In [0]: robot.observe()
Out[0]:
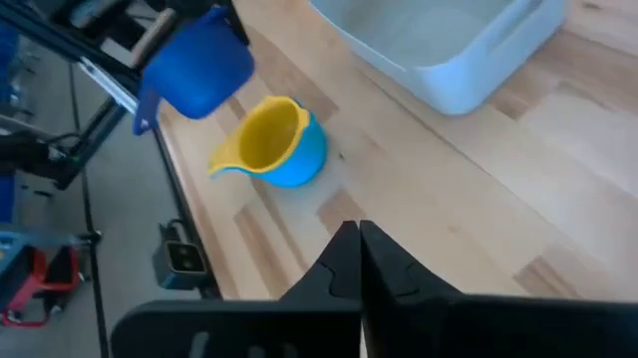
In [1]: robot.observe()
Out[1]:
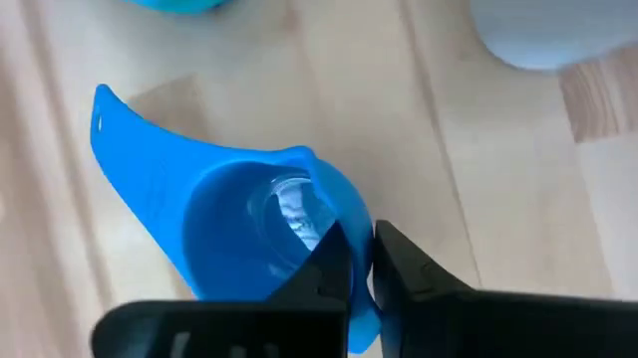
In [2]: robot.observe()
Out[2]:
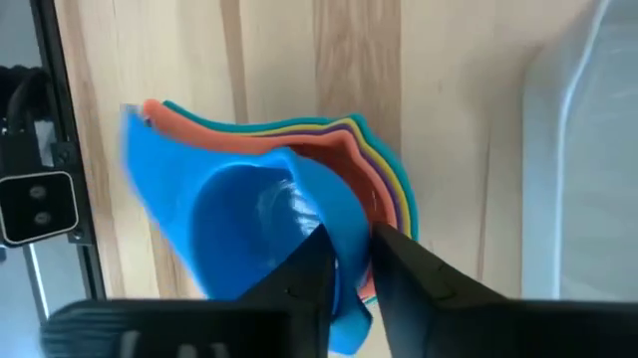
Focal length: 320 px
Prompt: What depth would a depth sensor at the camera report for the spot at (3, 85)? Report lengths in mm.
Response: roughly 224 mm

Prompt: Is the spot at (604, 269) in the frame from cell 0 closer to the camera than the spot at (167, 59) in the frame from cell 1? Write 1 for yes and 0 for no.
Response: 0

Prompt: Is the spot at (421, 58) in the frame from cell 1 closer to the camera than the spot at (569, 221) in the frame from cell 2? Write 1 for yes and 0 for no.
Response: 1

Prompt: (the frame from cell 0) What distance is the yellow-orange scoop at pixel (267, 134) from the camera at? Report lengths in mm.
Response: roughly 341 mm

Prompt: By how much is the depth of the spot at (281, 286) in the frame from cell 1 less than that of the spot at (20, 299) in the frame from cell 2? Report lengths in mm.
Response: 223 mm

